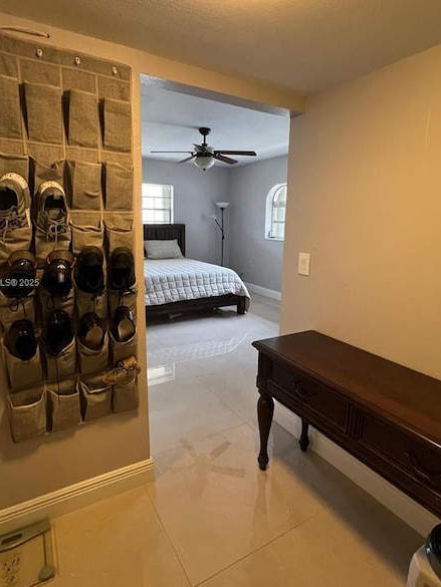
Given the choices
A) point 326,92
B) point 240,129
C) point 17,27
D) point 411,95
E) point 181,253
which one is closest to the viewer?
point 17,27

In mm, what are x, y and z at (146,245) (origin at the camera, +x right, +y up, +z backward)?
(-1279, 846, -5900)

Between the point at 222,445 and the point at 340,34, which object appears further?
the point at 222,445

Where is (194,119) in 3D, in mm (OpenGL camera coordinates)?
(-286, 1947, -3742)

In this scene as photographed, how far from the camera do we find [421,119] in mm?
1435

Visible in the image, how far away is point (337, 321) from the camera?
6.33 feet

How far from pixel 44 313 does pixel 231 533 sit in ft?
4.24

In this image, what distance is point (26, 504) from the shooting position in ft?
5.28

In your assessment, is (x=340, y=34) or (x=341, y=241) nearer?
(x=340, y=34)

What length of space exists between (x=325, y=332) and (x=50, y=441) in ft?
5.02

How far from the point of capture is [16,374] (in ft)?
4.70

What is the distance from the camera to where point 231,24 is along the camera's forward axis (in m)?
1.23

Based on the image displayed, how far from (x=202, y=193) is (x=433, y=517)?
6.29 metres

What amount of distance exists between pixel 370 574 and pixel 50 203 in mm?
1985

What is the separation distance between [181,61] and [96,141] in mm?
572

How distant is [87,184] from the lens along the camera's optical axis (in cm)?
143

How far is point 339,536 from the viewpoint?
5.20 feet

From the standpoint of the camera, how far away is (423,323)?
1508 mm

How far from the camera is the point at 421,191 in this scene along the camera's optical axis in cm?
146

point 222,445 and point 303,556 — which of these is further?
point 222,445

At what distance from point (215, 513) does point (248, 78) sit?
220 centimetres

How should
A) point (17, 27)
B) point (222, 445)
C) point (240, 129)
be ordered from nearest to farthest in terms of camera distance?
point (17, 27)
point (222, 445)
point (240, 129)

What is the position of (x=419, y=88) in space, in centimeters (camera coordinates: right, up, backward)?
(87, 89, -143)
